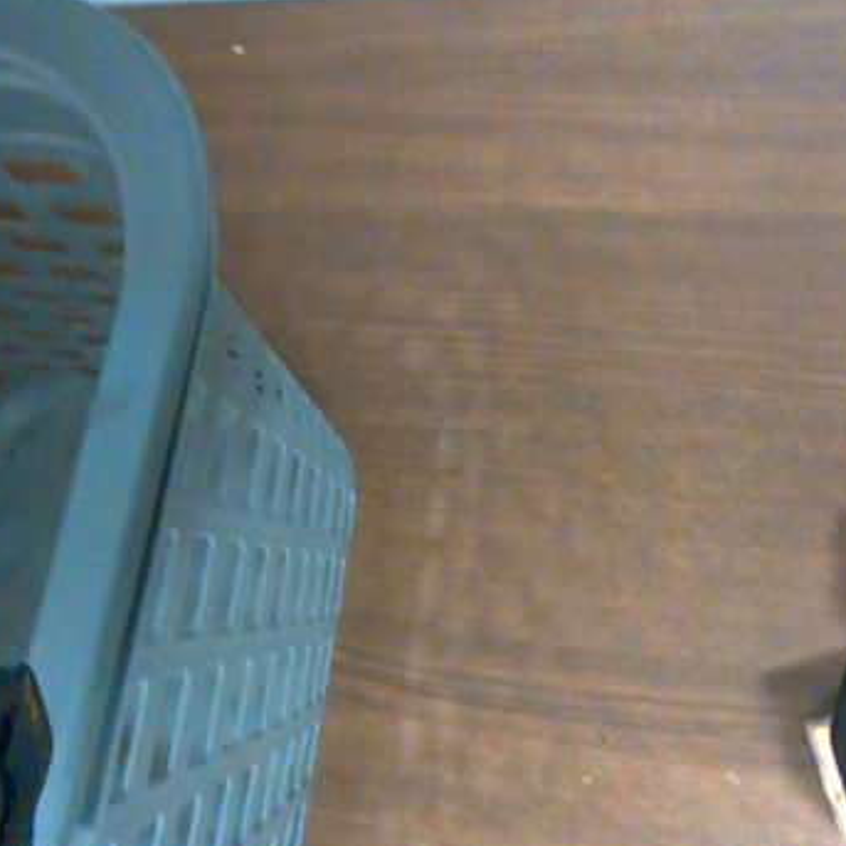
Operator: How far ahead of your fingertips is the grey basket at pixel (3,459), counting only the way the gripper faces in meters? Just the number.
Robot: 0.313
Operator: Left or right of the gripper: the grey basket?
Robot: left
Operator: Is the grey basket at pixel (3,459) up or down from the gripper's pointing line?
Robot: down
